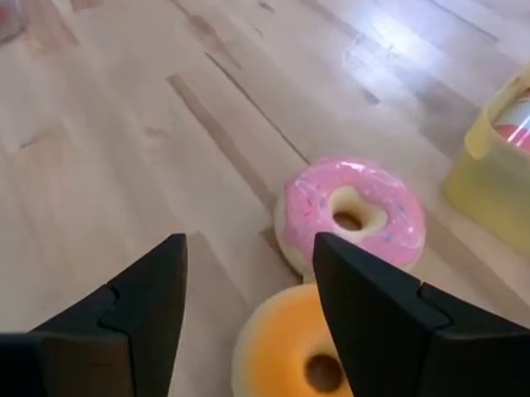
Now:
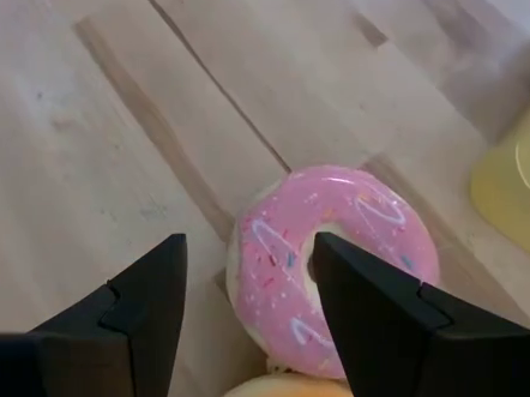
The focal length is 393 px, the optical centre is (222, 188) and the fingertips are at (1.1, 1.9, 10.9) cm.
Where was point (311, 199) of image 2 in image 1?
[335, 168]
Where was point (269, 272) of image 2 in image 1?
[307, 208]
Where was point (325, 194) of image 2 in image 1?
[344, 167]
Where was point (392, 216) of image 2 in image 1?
[391, 182]
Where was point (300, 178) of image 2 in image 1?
[325, 160]
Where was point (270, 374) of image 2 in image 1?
[303, 285]
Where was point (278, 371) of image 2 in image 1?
[311, 287]
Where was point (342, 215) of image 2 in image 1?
[356, 179]
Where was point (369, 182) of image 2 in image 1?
[374, 167]
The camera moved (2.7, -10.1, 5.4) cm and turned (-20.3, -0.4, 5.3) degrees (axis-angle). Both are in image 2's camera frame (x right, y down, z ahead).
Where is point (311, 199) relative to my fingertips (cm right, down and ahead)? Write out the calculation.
Same point in image 1: (335, 168)
Lens distortion: small
Without the rotation = (335, 168) rotated by (20.3, 0.4, -5.3) degrees = (339, 7)
Disparity in y = 7 − 199 = -192 px
Pixels from centre = 7 − 188 = -181 px
Depth = (focal length × move down − pixels from centre × move ahead) / disparity = (393 × (-10.1) − (-181) × 5.4) / (-192) = (-3969.3 − (-977.4)) / (-192) = -2991.9 / (-192) = 15.6 cm
Right of the camera = (x − centre x) × depth / focal length = (311 − 222) × 15.6 / 393 = 3.5 cm
Down from the camera = (y − centre y) × depth / focal length = (199 − 188) × 15.6 / 393 = 0.4 cm
Offset = (right, down, depth) − fingertips = (3.5, 0.4, 15.6) − (1.1, 1.9, 10.9) = (2.4, -1.5, 4.7) cm
Would closing now pinch that exact spot? no
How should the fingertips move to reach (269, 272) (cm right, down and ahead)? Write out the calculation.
Same point in image 1: (307, 208)
Lens distortion: small
Without the rotation = (307, 208) rotated by (20.3, 0.4, -5.3) degrees = (309, 56)
Disparity in y = 56 − 272 = -216 px
Pixels from centre = 56 − 188 = -132 px
Depth = (focal length × move down − pixels from centre × move ahead) / disparity = (393 × (-10.1) − (-132) × 5.4) / (-216) = (-3969.3 − (-712.8)) / (-216) = -3256.5 / (-216) = 15.1 cm
Right of the camera = (x − centre x) × depth / focal length = (269 − 222) × 15.1 / 393 = 1.8 cm
Down from the camera = (y − centre y) × depth / focal length = (272 − 188) × 15.1 / 393 = 3.2 cm
Offset = (right, down, depth) − fingertips = (1.8, 3.2, 15.1) − (1.1, 1.9, 10.9) = (0.7, 1.3, 4.2) cm
Would closing now pinch that exact spot? no
